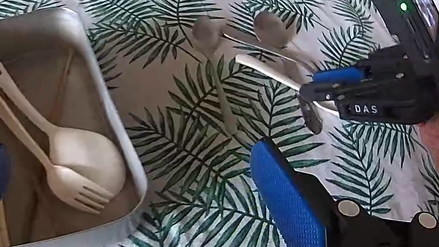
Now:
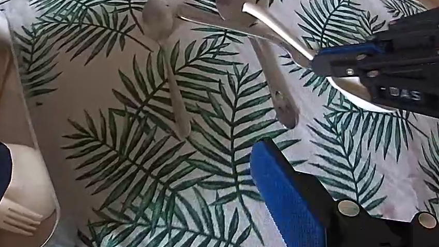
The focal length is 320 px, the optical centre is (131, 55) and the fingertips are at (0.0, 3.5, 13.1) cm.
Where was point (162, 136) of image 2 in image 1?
[212, 133]
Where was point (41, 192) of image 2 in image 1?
[114, 173]
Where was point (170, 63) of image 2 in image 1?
[216, 73]
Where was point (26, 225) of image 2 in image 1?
[96, 203]
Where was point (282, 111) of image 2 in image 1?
[309, 119]
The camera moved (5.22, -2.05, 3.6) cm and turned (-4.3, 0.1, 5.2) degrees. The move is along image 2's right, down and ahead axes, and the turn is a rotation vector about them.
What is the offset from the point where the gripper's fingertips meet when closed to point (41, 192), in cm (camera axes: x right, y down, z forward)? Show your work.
Same point in image 1: (114, 173)
Lens distortion: too large to triangulate
Depth ≈ 19.0 cm
Right of the camera ≈ -5.9 cm
Down from the camera ≈ 8.9 cm
From the fingertips = (right, down, depth) - fingertips = (-5.9, 8.9, 19.0) - (0.0, 3.5, 13.1) = (-5.9, 5.4, 5.9) cm
Between the fingers? no
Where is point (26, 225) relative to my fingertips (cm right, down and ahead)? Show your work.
Same point in image 1: (96, 203)
Lens distortion: too large to triangulate
Depth ≈ 18.0 cm
Right of the camera ≈ -6.9 cm
Down from the camera ≈ 11.1 cm
From the fingertips = (right, down, depth) - fingertips = (-6.9, 11.1, 18.0) - (0.0, 3.5, 13.1) = (-6.9, 7.6, 4.9) cm
Between the fingers? no
